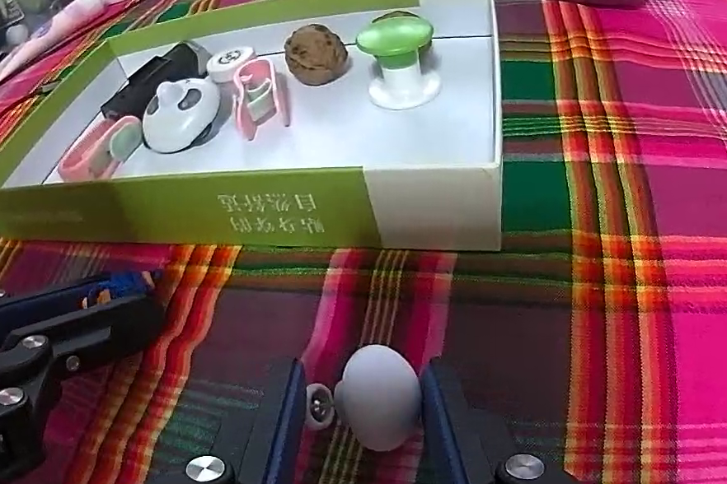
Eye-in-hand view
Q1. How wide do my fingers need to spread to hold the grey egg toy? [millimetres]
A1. ~21 mm

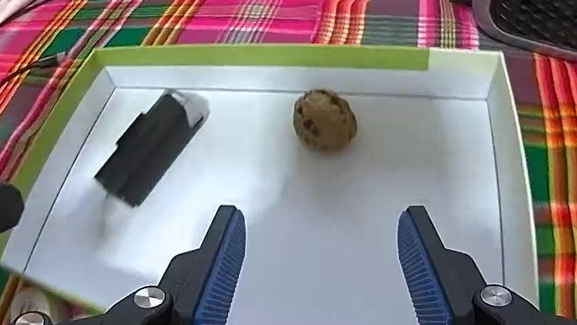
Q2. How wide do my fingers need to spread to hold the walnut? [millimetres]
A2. ~28 mm

